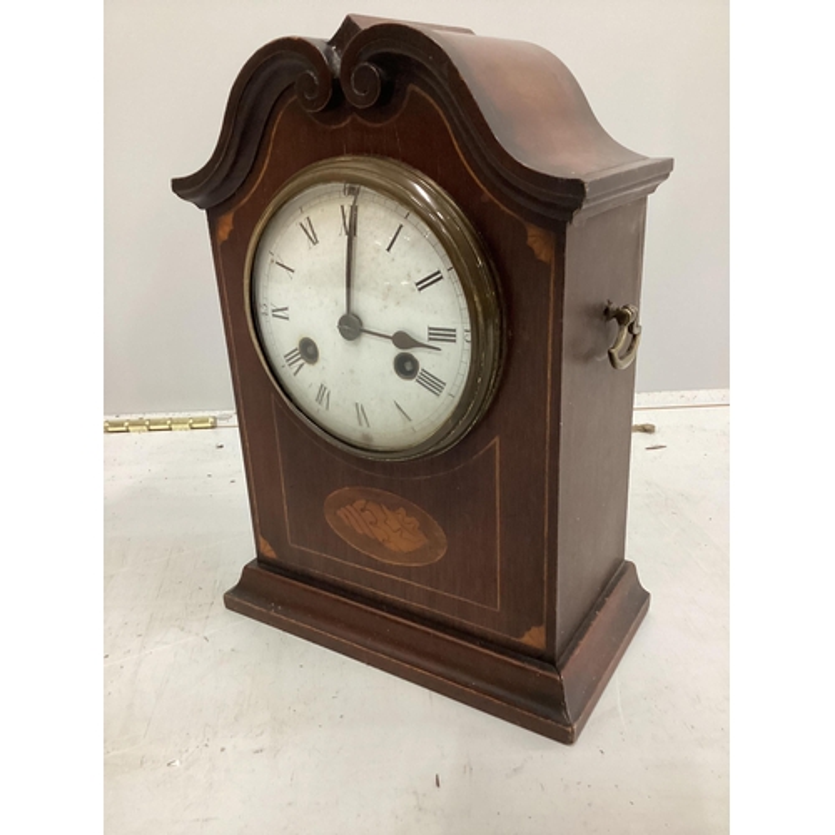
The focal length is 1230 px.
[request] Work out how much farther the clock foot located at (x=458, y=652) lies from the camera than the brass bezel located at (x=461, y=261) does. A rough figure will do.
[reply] 8 cm
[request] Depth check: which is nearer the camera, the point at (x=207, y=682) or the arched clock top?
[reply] The arched clock top
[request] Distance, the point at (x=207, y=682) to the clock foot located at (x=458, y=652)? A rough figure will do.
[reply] 12 cm
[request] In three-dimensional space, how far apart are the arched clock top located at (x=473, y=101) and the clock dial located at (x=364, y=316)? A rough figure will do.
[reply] 10 cm
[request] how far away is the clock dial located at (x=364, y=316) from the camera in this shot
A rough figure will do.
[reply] 52 cm
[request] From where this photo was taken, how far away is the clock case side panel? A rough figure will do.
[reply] 54 cm
